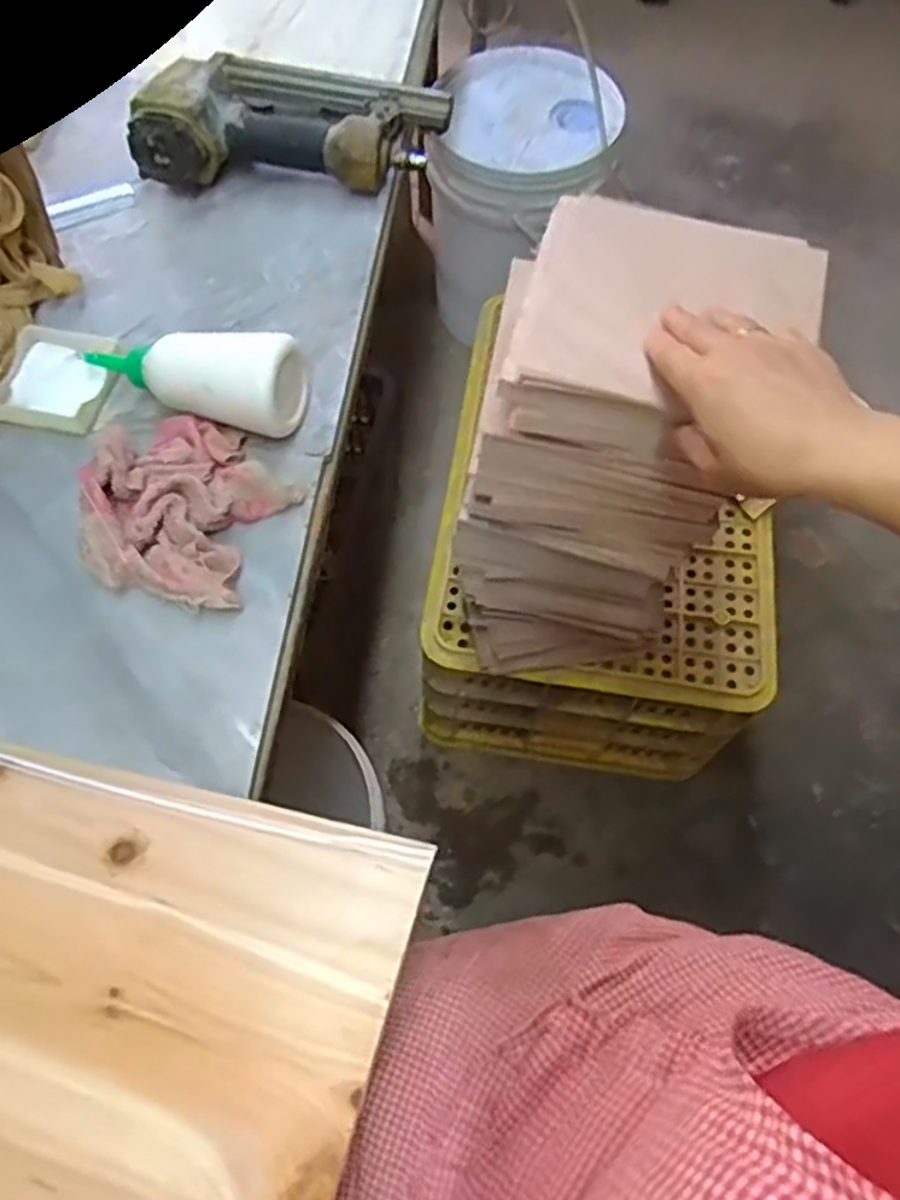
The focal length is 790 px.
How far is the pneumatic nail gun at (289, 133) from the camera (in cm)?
65.4
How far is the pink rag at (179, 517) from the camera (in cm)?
49.9
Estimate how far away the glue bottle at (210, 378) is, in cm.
53.1
